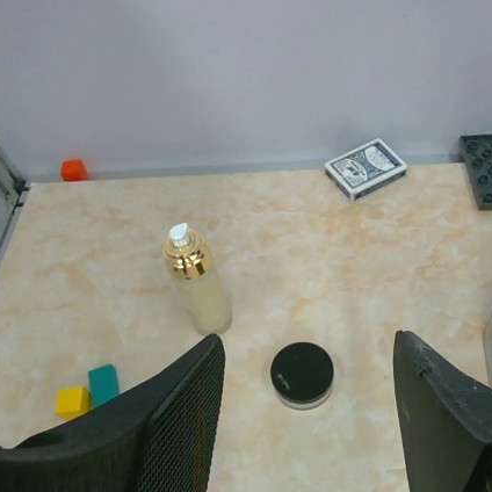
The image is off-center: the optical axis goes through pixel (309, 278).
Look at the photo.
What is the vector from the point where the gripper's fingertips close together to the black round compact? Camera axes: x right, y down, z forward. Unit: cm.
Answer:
(-0.6, 7.1, 34.2)
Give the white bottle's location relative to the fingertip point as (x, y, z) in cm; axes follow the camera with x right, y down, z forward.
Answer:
(-10.5, -3.7, 29.2)
